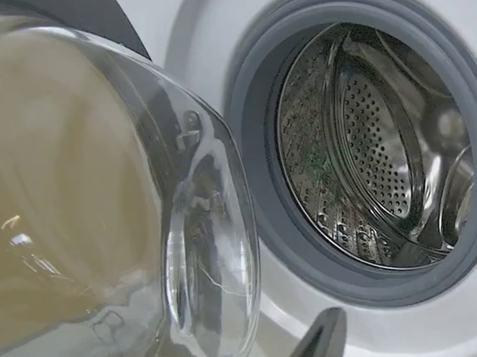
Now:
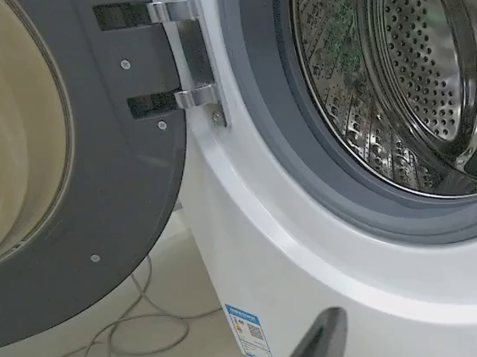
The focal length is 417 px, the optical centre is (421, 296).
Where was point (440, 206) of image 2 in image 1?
[397, 276]
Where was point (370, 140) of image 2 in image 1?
[337, 220]
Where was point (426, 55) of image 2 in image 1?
[380, 151]
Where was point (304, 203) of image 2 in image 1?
[289, 279]
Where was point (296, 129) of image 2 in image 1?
[281, 222]
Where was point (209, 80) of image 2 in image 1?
[212, 188]
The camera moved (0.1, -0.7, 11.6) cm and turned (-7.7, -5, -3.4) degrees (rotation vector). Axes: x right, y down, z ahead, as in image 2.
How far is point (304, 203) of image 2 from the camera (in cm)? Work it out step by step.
Match in image 1: (289, 279)
Lens distortion: small
Corrected for the turn = (289, 279) rotated by (7.7, 5, 3.4) degrees = (329, 217)
Shift in x = 329 − 304 = 25 px
Pixels from centre = 329 − 421 = -92 px
Depth = (focal length × move right − pixels from centre × move ahead) / shift = (417 × 0.1 − (-92) × 11.6) / 25 = (41.7 − (-1067.2)) / 25 = 1108.9 / 25 = 44.4 cm
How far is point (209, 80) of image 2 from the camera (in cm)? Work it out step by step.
Match in image 1: (212, 188)
Lens distortion: small
Corrected for the turn = (212, 188) rotated by (7.7, 5, 3.4) degrees = (256, 120)
Shift in x = 256 − 209 = 47 px
Pixels from centre = 256 − 421 = -165 px
Depth = (focal length × move right − pixels from centre × move ahead) / shift = (417 × 0.1 − (-165) × 11.6) / 47 = (41.7 − (-1914)) / 47 = 1955.7 / 47 = 41.6 cm
